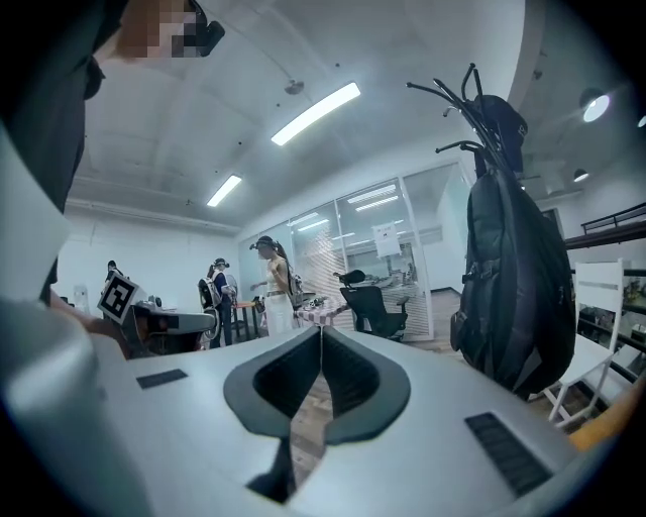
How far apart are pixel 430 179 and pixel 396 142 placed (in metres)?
0.79

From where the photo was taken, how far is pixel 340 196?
7.940ft

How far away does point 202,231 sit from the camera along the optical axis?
11.228 feet

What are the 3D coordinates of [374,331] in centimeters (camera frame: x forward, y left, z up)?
(143.9, -52.1, -80.6)

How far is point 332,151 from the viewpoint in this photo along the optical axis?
8.071 ft

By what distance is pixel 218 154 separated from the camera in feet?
7.65

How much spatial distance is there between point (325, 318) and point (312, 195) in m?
2.22

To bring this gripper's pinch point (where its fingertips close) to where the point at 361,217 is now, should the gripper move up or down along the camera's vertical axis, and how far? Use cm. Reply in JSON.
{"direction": "up", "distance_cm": 60.9}

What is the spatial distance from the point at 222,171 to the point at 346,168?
2.65m

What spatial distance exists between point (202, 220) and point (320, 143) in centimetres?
330.2

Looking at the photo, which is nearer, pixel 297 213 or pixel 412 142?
pixel 412 142

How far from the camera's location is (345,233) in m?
2.40

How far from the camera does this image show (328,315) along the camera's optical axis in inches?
53.49

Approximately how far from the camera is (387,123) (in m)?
1.84

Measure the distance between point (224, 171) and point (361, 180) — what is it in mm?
2889

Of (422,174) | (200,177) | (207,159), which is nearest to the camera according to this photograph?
(422,174)

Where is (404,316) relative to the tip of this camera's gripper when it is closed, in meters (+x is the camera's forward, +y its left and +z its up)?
(1.415, -0.894, -0.647)

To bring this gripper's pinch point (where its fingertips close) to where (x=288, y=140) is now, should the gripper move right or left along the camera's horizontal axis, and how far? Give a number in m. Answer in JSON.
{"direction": "left", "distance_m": 0.442}

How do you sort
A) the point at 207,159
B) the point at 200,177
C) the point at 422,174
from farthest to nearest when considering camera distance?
the point at 200,177 → the point at 207,159 → the point at 422,174

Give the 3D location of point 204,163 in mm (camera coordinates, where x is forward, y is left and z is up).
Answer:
(2390, 2469, 1866)

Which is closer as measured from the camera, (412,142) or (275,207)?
(412,142)

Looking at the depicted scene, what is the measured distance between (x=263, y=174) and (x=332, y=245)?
221.6cm

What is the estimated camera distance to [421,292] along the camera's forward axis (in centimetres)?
178.4

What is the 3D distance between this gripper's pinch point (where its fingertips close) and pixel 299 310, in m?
1.54

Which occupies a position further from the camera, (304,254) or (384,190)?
(304,254)

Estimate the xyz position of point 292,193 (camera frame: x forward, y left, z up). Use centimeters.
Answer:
(306.1, 68.0, 127.2)

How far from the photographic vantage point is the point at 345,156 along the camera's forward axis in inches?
94.94
